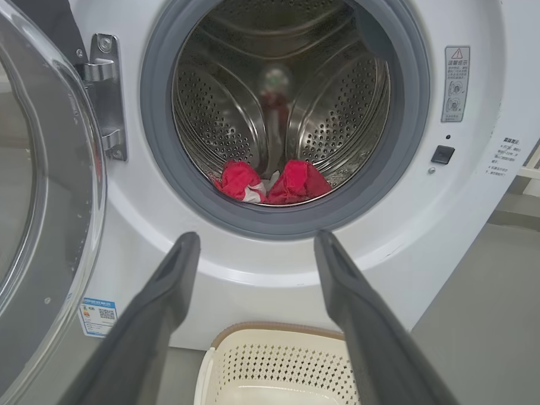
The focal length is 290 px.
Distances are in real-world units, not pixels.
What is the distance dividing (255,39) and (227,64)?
3.28 inches

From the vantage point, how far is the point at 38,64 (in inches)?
6.46

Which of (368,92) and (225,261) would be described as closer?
(225,261)

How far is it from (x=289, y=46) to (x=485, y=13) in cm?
39.2

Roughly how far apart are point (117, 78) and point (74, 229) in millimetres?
188

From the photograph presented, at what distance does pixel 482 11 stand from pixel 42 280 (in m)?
0.49

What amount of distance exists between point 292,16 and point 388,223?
1.454 ft

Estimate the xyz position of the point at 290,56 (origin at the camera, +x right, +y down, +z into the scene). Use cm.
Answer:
(4.4, -31.1, 63.2)

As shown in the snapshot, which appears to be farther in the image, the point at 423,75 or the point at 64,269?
the point at 423,75

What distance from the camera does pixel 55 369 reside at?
48.4 cm

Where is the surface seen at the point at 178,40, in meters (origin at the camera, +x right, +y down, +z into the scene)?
(-0.098, -0.172, 0.307)

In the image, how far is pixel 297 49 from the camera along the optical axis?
619 millimetres

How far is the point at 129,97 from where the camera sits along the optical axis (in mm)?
335

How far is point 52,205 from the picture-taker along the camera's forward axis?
23.1 cm

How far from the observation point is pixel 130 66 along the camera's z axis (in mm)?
320

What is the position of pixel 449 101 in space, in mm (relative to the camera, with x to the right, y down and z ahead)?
(207, -116, 343)

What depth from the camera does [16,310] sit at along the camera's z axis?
22.4 cm

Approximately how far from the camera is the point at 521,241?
49.66 inches

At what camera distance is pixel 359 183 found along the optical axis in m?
0.42

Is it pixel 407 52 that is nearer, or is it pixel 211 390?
pixel 407 52

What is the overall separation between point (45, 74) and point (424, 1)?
341mm

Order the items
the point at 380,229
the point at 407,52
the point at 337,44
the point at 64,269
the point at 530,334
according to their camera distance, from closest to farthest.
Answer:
the point at 64,269 → the point at 407,52 → the point at 380,229 → the point at 337,44 → the point at 530,334

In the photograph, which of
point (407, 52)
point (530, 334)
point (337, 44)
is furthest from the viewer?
point (530, 334)
